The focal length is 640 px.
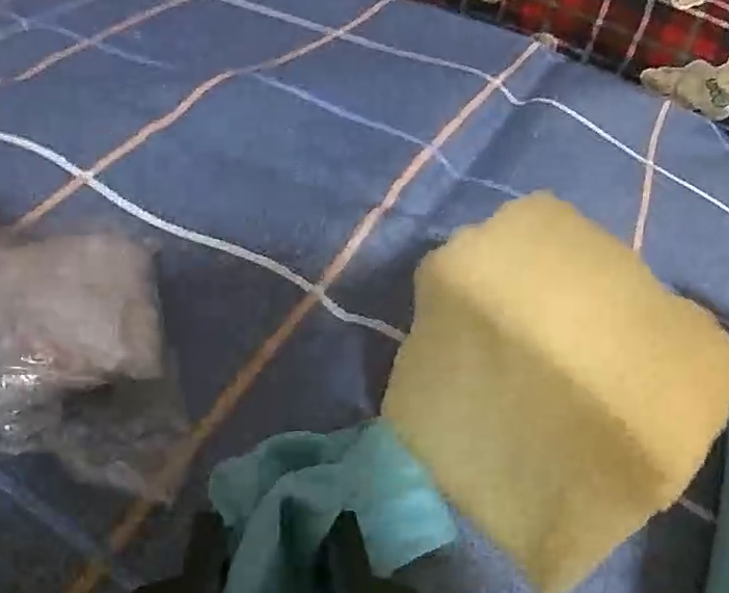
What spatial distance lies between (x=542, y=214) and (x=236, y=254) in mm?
91

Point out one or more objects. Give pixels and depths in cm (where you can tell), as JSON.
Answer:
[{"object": "teal cloth", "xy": [314, 536], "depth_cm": 11.1}, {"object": "blue checked bedsheet", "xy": [158, 89], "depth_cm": 24.3}, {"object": "crumpled clear plastic bag", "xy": [64, 370]}, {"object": "yellow sponge", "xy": [558, 380], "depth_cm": 10.8}]

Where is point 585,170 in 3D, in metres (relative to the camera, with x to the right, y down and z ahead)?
(0.097, -0.055, 0.263)

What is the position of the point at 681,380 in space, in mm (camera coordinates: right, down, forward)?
(59, 14, 107)

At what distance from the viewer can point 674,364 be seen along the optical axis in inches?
4.28

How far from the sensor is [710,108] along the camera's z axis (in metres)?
0.338

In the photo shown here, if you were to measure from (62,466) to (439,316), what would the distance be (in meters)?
0.086

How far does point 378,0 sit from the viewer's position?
362mm

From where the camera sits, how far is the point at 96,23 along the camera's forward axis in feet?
0.960

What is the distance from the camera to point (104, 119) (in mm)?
221

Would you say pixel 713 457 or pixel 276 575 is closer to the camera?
pixel 276 575

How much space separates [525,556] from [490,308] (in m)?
0.058

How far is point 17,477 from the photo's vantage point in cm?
12.0

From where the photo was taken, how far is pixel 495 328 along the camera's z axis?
0.114 meters

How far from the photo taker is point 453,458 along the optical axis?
134mm

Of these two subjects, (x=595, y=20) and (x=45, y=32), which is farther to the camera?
(x=595, y=20)

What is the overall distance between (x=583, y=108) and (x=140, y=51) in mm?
219

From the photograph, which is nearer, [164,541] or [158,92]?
[164,541]
